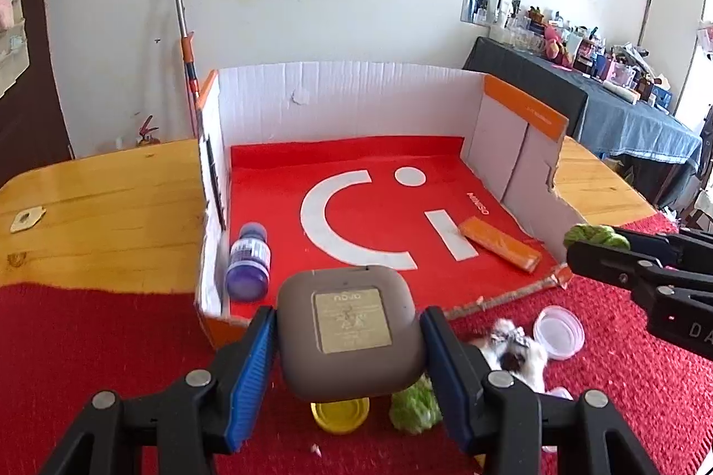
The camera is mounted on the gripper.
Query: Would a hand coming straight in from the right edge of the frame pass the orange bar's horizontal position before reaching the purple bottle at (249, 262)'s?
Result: Yes
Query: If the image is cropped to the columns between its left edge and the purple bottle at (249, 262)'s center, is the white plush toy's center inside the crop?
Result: No
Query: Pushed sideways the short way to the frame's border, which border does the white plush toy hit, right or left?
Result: Right
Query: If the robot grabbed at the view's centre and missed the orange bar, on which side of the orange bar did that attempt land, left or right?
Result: Left
